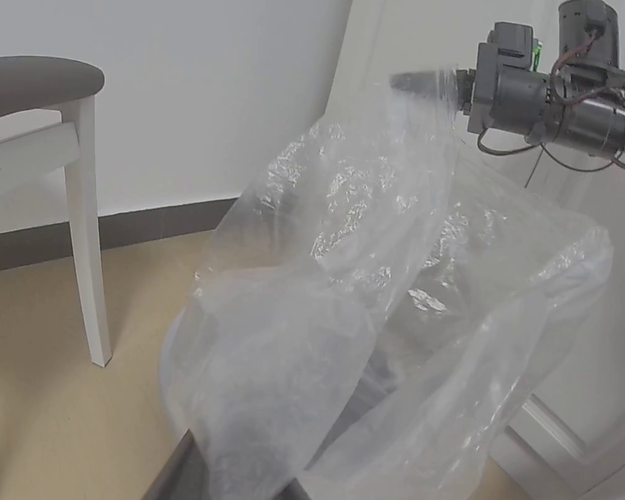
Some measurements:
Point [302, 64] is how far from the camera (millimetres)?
805 mm.

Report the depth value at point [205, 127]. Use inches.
27.7 in.

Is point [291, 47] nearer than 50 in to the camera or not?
Yep.

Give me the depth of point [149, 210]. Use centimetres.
70.1 cm.

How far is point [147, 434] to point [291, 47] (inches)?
34.9 in.

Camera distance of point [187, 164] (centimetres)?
72.0 cm.

